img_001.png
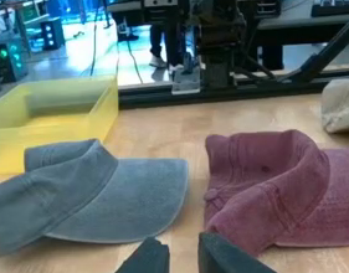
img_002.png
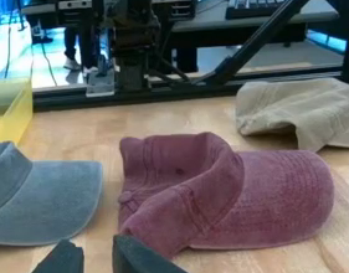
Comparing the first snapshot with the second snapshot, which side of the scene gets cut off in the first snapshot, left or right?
right
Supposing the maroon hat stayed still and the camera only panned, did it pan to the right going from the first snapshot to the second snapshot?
yes
